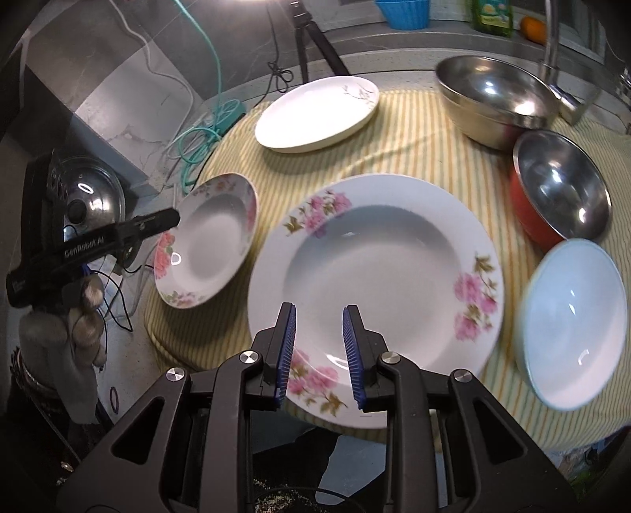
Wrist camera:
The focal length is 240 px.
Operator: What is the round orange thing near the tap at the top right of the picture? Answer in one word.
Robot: Fruit
Operator: Could you estimate how far pixel [363, 231] is from the camera?
Robot: The camera is 20.8 cm from pixel [363, 231].
Operator: In terms of distance from the camera, by what margin does pixel [173, 324] exceed the pink-blossom deep plate at [375, 276]?
Robot: Close to 7.5 cm.
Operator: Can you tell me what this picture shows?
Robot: A gripper with dark jaws reaches over a striped cloth on a counter that holds white floral dishes and several bowls, with another gripper-like device at the left and a tap at the top right.
Operator: Seen from the camera, which is farther off, the large steel bowl at [493, 95] or pixel [240, 405]?
Robot: The large steel bowl at [493, 95] is farther.
Operator: Depth reading at pixel [170, 274]?
Robot: Its depth is about 27.2 cm.
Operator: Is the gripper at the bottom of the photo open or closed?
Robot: The gripper is open, with a gap between its two jaws.
